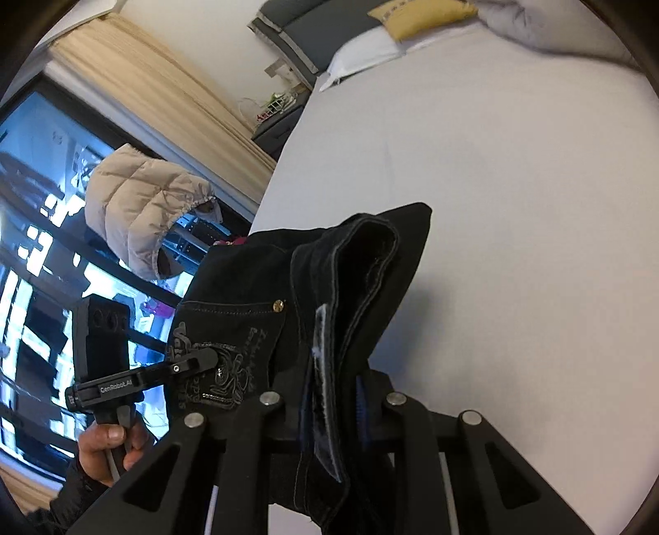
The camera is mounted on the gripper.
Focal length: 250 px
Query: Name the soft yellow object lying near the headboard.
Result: A pillow
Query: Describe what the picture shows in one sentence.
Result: A black gripper holds a folded dark garment over a bed with a white sheet, while a hand grips a black device at the left near a window.
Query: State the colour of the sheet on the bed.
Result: White
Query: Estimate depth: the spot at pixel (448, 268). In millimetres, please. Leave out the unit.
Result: 229
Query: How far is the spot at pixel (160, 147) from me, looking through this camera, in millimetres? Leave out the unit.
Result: 1007
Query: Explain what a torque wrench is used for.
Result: A torque wrench is used to tighten bolts or nuts to a specific torque.
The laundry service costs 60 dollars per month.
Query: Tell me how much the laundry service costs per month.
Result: 60 dollars per month
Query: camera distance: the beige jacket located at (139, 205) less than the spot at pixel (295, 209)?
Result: No.
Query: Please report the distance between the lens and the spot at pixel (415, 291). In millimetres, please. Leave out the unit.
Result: 240
